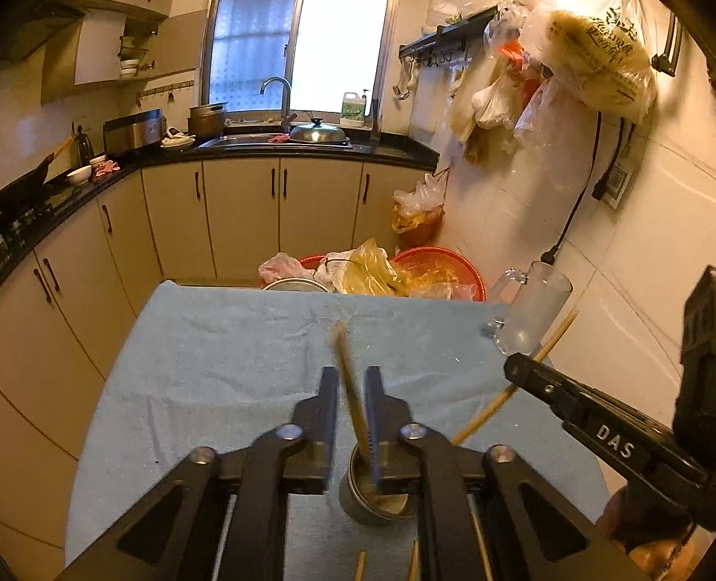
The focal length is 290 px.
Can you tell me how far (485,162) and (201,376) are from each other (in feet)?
3.237

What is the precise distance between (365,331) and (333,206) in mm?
1008

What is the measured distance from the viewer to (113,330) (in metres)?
0.918

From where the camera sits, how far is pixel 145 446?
221 millimetres

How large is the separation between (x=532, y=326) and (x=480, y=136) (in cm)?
70.3

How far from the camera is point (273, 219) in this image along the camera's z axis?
4.318ft

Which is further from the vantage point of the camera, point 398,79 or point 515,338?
point 398,79

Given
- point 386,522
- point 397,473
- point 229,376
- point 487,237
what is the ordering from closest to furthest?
point 397,473
point 386,522
point 229,376
point 487,237

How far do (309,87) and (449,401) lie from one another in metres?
1.848

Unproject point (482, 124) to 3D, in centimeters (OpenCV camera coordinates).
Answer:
(36.5, -48.8, 68.1)

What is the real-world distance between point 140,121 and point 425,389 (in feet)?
5.057

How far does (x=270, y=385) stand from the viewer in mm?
327

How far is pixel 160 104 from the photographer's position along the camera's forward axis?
120.1cm

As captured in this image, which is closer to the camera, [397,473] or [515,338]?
[397,473]

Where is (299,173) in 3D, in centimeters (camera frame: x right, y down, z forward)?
(-25.7, -52.7, 119.3)

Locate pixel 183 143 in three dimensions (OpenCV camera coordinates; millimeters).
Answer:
(-850, -737, 1085)

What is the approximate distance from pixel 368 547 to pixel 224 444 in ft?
0.609

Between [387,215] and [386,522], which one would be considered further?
[387,215]

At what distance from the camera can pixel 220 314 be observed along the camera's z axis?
0.405 meters

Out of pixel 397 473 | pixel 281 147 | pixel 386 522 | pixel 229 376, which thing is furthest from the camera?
pixel 281 147

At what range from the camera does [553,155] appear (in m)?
0.446

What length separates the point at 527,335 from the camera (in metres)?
0.401

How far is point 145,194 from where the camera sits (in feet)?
3.588
